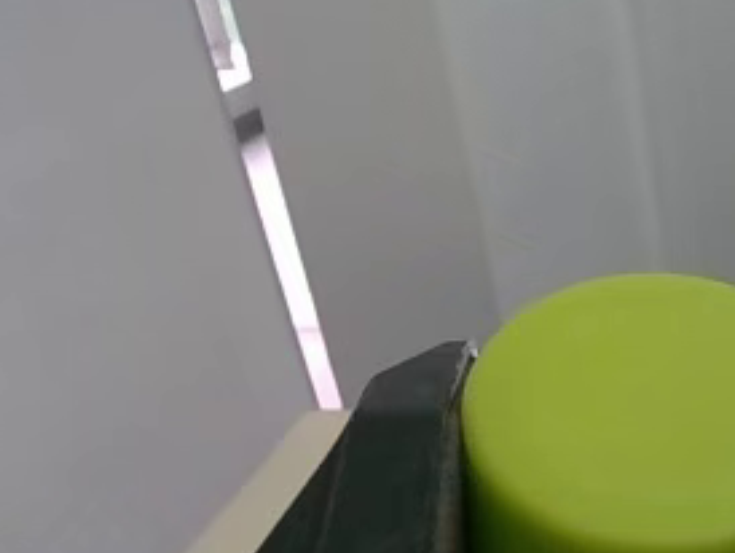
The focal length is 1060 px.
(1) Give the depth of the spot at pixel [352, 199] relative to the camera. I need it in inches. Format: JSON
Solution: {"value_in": 35.3}
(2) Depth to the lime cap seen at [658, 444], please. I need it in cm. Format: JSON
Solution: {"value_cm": 7.3}
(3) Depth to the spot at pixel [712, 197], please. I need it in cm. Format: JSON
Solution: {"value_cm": 81.8}
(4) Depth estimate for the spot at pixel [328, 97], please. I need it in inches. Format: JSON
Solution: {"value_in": 34.1}
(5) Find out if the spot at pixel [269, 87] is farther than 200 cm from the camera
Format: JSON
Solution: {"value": false}
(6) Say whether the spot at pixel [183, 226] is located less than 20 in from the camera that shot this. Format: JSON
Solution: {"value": false}
